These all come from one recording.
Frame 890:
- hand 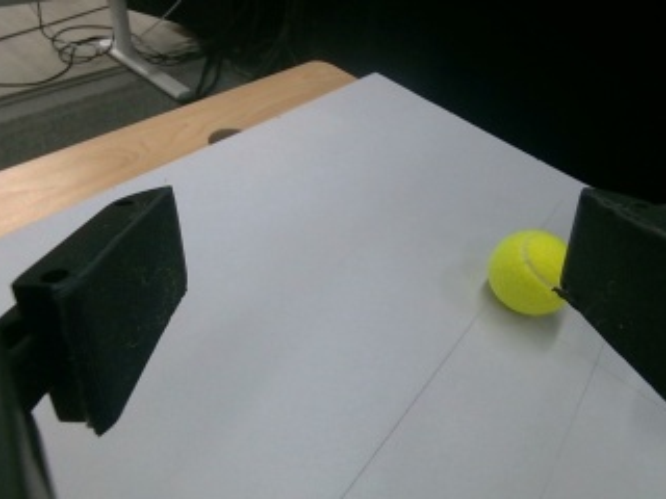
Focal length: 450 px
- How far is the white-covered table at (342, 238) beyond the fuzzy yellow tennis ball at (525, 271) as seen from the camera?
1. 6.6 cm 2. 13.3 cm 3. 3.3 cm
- 1
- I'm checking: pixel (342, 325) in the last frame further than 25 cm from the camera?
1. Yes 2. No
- 1
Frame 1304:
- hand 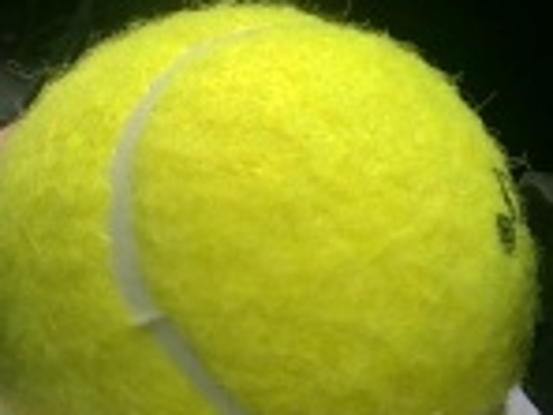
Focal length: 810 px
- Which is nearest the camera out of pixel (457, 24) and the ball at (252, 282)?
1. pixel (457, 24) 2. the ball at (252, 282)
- 2
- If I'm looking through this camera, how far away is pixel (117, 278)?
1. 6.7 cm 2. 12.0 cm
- 1
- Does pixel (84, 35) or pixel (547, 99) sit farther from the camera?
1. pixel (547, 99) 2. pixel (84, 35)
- 2
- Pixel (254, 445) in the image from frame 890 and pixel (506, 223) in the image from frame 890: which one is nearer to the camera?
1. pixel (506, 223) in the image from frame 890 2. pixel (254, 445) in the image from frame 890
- 2
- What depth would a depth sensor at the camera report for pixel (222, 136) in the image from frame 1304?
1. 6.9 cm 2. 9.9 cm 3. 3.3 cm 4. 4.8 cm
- 1
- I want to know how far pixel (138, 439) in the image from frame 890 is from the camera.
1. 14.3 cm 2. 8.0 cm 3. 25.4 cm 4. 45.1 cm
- 3
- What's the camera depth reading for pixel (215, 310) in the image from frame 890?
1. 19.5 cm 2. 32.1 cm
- 2
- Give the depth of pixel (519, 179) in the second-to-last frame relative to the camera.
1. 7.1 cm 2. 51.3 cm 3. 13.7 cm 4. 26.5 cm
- 2
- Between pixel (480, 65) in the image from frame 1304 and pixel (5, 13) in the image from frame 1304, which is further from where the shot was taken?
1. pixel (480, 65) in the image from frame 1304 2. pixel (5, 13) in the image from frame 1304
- 2
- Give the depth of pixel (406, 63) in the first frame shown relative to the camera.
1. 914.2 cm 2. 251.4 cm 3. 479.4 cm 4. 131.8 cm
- 4
